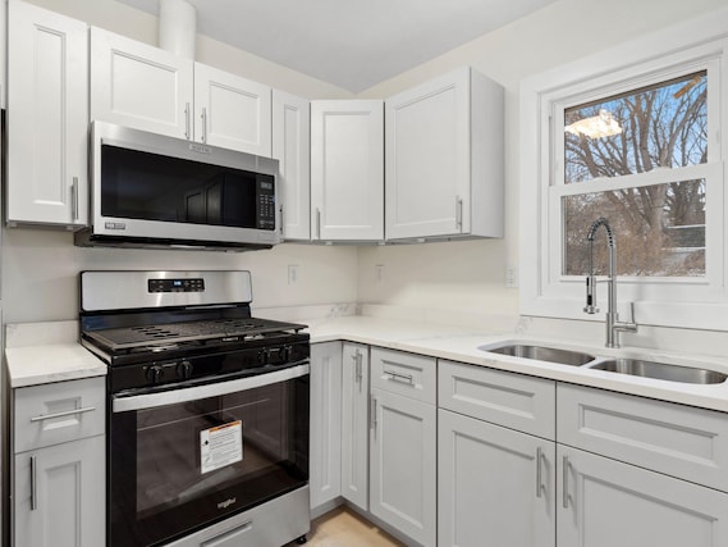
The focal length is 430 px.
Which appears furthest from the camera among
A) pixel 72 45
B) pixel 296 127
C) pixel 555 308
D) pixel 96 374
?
pixel 296 127

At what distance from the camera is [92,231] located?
1.66 meters

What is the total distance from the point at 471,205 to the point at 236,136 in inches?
46.2

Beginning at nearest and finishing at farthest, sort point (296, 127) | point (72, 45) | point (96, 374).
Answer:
point (96, 374)
point (72, 45)
point (296, 127)

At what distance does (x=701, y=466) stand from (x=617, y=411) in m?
0.22

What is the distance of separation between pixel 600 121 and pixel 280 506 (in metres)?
2.20

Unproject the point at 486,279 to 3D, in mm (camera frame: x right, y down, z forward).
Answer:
(659, 34, 2289)

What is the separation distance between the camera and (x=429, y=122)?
2.17 metres

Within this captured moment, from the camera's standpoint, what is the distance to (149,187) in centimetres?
178

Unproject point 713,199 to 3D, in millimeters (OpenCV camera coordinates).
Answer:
(1306, -277, 1568)

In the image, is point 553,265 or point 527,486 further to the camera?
point 553,265

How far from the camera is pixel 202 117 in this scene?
78.7 inches

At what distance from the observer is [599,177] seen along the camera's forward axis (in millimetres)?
1900

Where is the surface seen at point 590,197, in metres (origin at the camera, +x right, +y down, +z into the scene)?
(1.03, -0.34, 1.93)

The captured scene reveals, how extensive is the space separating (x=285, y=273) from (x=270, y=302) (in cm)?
21

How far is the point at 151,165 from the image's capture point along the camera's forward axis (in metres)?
1.78

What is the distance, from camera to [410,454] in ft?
5.92

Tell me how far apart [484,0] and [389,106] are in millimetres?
666

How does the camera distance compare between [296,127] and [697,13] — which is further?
[296,127]

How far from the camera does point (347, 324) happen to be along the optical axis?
2494 mm

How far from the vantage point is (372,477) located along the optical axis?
6.48 feet

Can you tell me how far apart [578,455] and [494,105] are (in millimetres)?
1626

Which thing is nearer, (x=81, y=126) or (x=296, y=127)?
(x=81, y=126)
